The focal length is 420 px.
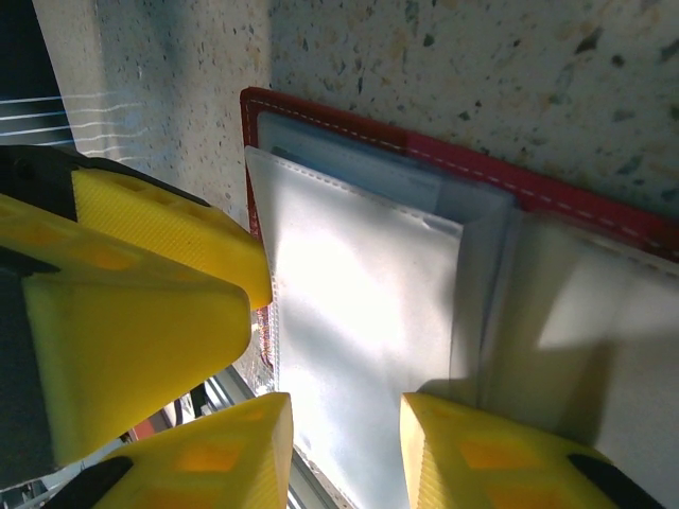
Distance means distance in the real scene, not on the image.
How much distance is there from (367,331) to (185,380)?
0.04m

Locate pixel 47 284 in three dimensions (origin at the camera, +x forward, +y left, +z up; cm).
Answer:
(6.3, 4.5, -0.4)

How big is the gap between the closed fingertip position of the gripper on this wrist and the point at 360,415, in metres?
0.02

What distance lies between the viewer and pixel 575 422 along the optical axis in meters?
0.07

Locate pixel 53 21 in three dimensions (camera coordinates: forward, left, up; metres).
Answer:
(0.352, 0.246, 0.203)

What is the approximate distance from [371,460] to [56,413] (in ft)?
0.26

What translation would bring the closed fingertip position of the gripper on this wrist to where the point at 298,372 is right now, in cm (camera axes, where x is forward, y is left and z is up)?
(3.8, 1.5, -0.1)

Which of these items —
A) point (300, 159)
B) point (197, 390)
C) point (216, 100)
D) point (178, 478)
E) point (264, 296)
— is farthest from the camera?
point (197, 390)

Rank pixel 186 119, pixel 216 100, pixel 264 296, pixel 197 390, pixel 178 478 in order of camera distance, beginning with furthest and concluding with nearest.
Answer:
pixel 197 390 → pixel 186 119 → pixel 216 100 → pixel 264 296 → pixel 178 478

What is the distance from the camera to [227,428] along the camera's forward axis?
72 millimetres

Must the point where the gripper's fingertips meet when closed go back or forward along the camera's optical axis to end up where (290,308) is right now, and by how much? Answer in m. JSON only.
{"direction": "forward", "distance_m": 0.027}

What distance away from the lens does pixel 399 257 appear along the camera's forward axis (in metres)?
0.08

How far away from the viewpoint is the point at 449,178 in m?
0.07

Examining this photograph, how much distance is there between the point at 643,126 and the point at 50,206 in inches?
5.29

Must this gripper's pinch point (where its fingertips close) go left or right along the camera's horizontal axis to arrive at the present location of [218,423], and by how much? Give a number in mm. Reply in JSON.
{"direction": "left", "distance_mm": 24}

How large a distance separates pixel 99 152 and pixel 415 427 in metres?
0.40

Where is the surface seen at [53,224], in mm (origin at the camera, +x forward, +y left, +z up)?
(78, 55, 7)

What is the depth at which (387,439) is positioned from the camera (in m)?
0.10

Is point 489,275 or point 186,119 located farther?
point 186,119

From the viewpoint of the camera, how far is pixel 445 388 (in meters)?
0.08

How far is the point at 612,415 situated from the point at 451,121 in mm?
52

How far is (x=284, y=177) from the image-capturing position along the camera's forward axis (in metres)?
0.10

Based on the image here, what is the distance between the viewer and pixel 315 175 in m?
0.09

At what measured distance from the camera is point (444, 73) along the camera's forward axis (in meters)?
0.07

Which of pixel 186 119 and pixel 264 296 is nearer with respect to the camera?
pixel 264 296

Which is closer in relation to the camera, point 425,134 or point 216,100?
point 425,134
